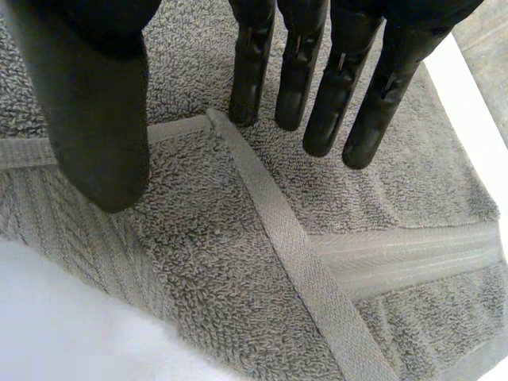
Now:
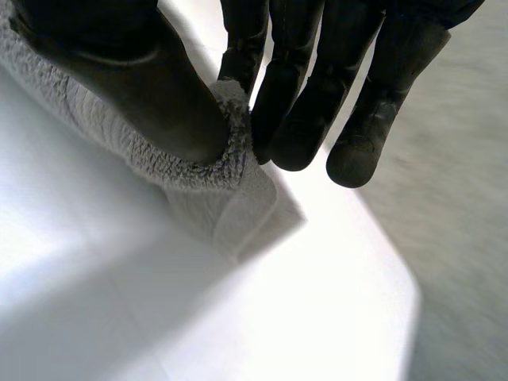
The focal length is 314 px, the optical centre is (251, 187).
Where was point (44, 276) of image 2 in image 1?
[201, 354]
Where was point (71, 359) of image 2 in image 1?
out of view
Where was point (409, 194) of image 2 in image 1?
out of view
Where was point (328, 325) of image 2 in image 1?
out of view
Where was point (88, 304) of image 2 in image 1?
out of view
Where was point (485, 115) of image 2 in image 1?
out of view
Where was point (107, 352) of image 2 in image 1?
out of view
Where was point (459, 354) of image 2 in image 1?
out of view
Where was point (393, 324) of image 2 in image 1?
out of view
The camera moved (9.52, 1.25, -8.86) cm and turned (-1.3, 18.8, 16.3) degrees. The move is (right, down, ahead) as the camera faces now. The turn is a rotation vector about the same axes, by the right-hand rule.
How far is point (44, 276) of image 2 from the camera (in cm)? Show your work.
Same point in image 1: (201, 354)
Lens distortion: small
Corrected for the turn = (201, 354) rotated by (1.3, -18.8, -16.3) degrees = (143, 382)
Disparity in y = 382 − 276 = 106 px
Pixels from centre = 382 − 187 = 195 px
Depth = (focal length × move down − pixels from centre × move ahead) ÷ disparity = (314 × 1.25 − 195 × (-8.86)) ÷ 106 = (392.5 − (-1727.7)) ÷ 106 = 2120.2 ÷ 106 = 20.0 cm
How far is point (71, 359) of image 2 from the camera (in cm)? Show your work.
Same point in image 1: out of view, so can't triangulate
Depth by eye ≈ 18.8 cm
